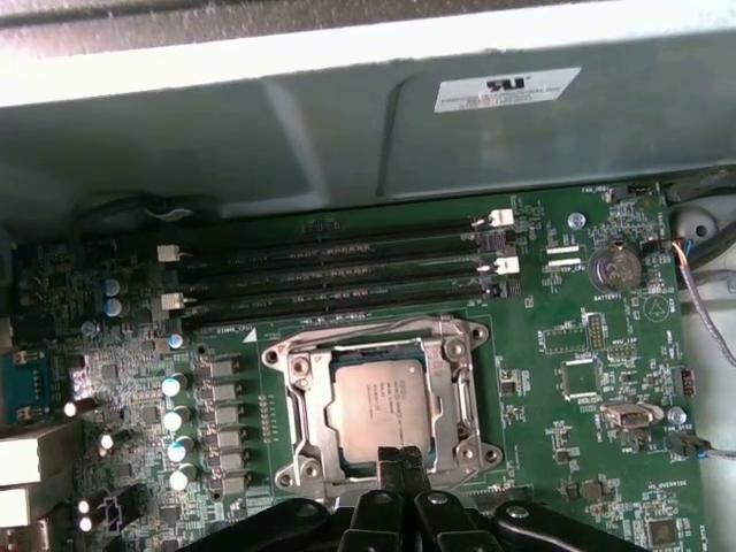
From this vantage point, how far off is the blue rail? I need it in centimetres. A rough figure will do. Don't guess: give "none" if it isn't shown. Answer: none
